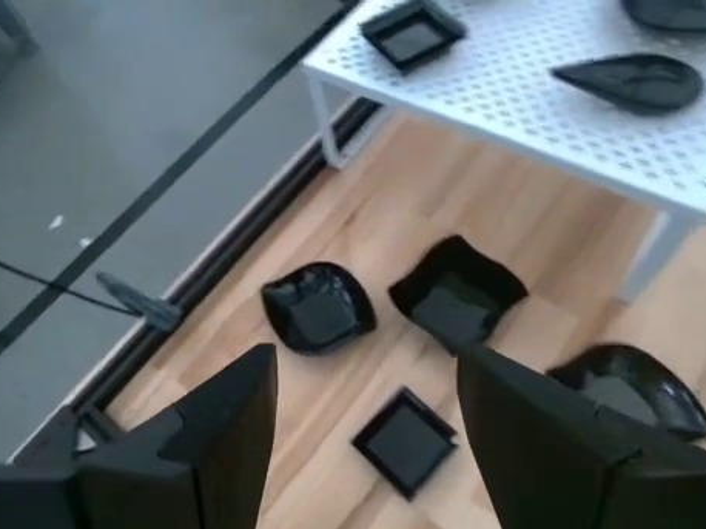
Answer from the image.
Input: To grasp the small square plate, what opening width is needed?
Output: about 5.8 cm
